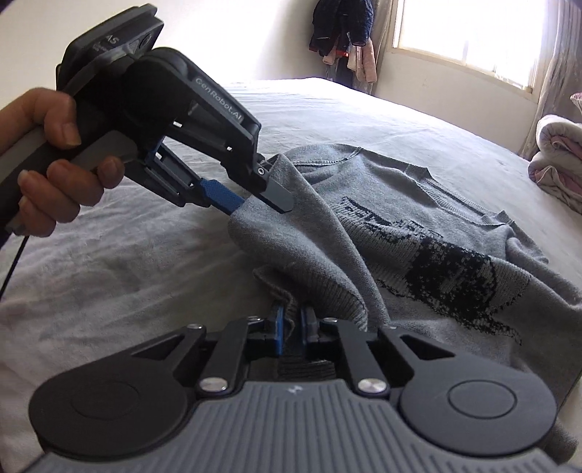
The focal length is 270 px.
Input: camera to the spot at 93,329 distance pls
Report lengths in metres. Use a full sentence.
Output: The camera sees the spot at 93,329 at a depth of 0.137 metres.
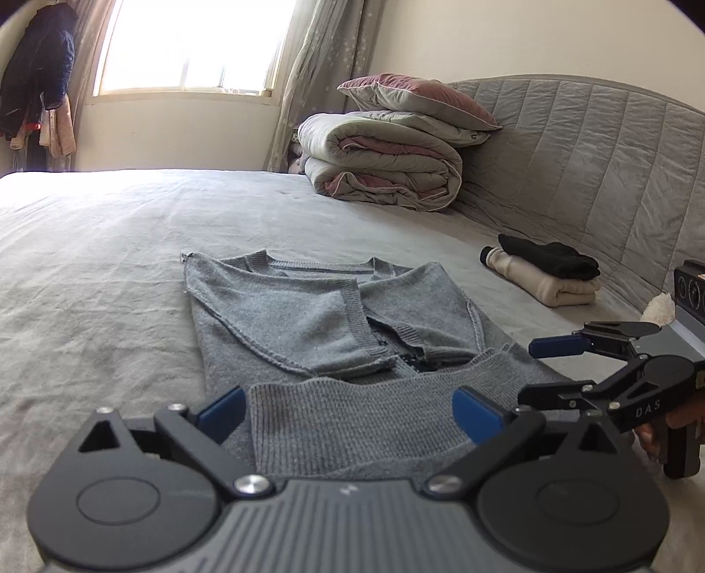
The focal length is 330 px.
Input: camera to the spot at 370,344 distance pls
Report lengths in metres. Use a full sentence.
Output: The camera sees the spot at 370,344 at a depth of 0.258 metres.
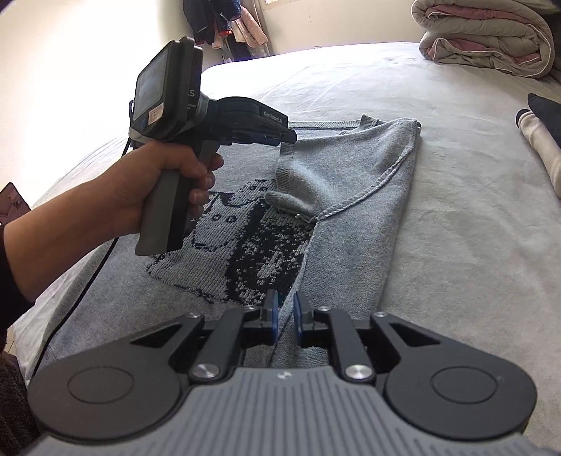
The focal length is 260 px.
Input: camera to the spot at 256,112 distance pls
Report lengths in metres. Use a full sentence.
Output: The camera sees the spot at 256,112 at a depth of 0.200 metres.
